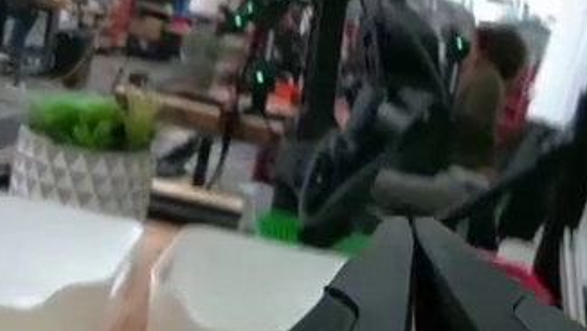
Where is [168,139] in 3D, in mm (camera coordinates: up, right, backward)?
(87, -400, -1962)

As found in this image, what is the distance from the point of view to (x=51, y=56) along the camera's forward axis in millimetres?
5185

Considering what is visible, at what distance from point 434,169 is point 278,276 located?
193 mm

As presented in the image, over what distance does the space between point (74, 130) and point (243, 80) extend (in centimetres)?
147.0

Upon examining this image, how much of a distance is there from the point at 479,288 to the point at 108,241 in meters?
0.493

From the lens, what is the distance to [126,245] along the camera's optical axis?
1.722ft

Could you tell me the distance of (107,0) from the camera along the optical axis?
5059 mm

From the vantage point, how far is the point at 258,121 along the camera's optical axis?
1.824 meters

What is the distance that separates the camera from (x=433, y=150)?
594 millimetres

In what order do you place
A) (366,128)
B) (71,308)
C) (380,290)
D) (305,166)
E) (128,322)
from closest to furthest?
(380,290), (71,308), (128,322), (366,128), (305,166)

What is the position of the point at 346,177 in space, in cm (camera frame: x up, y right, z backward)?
(-1.2, 5.9, -63.0)

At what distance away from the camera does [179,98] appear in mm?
1893

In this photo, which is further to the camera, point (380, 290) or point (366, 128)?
point (366, 128)

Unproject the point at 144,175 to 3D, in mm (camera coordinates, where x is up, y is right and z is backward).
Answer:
(-10, -149, -619)

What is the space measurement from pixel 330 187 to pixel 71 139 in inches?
10.38

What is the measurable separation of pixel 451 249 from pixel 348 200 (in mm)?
531

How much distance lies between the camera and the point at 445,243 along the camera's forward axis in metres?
0.089

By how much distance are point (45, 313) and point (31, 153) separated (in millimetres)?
209

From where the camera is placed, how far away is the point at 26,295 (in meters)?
0.535

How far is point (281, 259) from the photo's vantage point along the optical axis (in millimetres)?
564

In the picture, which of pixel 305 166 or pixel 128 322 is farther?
pixel 305 166

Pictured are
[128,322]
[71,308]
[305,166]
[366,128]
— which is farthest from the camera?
[305,166]
